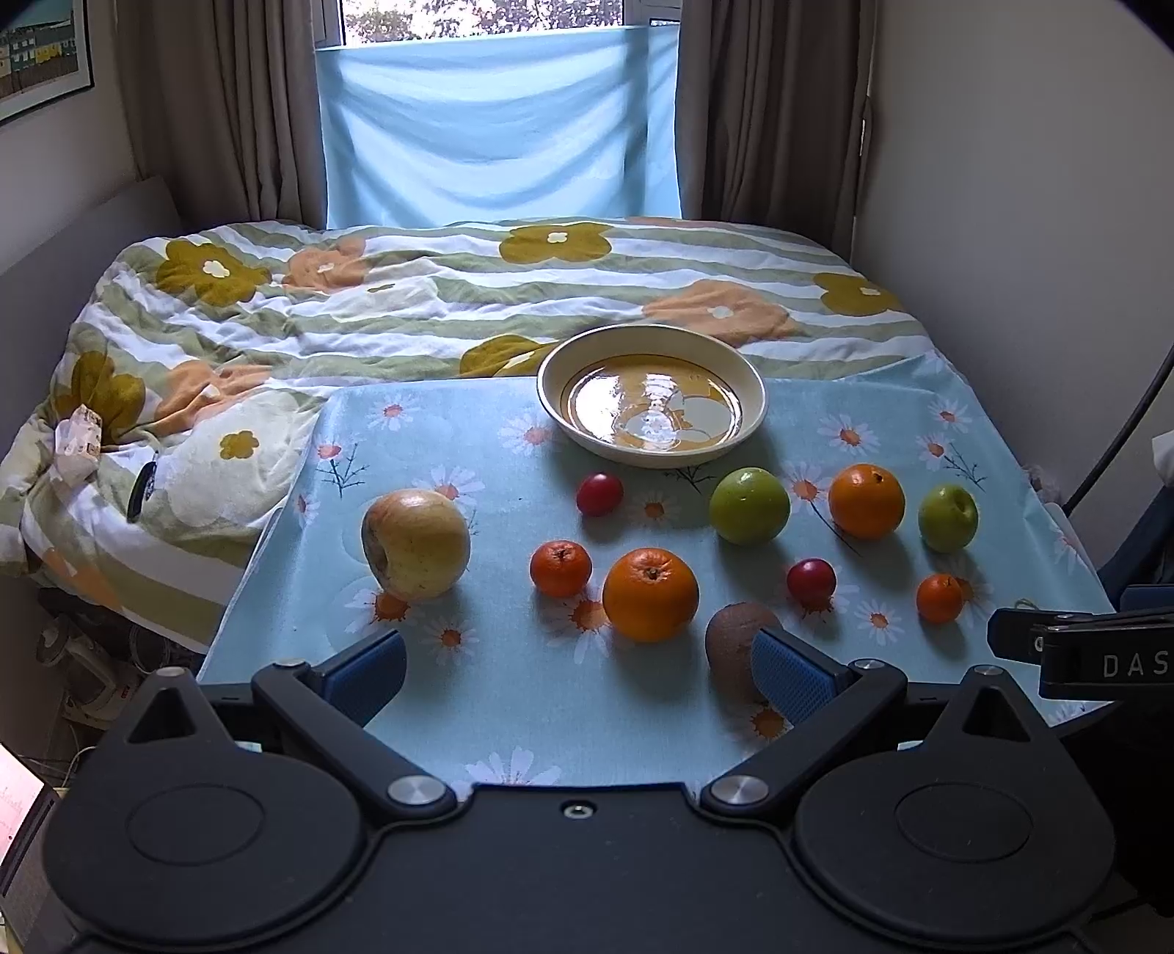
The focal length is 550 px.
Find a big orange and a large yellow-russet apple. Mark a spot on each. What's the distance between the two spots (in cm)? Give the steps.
Big orange: at (650, 588), depth ~ 30.4 cm
Large yellow-russet apple: at (413, 531), depth ~ 31.0 cm
Offset across the image ~ 14.0 cm
Depth offset = 31.0 - 30.4 = 0.6 cm
Total distance = sqrt(offset across the image**2 + depth offset**2) = sqrt(14.0**2 + 0.6**2) = 14.0 cm
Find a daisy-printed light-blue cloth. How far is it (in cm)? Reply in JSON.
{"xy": [523, 687], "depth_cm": 30.7}
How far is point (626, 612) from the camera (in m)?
0.307
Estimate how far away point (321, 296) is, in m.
1.084
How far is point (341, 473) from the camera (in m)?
0.431
